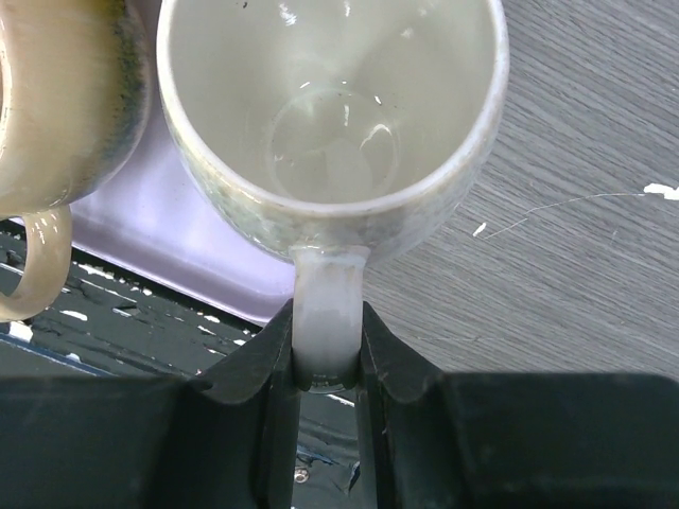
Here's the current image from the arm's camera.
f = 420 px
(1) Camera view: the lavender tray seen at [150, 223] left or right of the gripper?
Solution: Left.
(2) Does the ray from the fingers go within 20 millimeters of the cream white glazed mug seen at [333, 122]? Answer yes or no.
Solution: No.
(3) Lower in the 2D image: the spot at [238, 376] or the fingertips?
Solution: The spot at [238, 376].
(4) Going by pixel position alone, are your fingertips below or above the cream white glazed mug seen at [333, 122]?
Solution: Below.
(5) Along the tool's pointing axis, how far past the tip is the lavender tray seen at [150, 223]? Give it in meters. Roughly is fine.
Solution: 0.06 meters.
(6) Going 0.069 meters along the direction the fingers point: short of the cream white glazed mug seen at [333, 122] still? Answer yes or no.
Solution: No.
